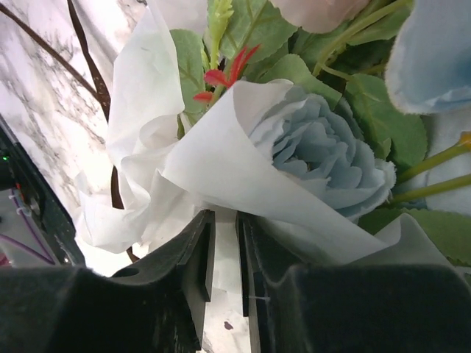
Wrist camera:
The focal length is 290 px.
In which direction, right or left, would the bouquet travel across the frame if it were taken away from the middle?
right
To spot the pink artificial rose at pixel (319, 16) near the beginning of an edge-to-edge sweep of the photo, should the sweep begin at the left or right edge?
right
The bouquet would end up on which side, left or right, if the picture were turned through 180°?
left
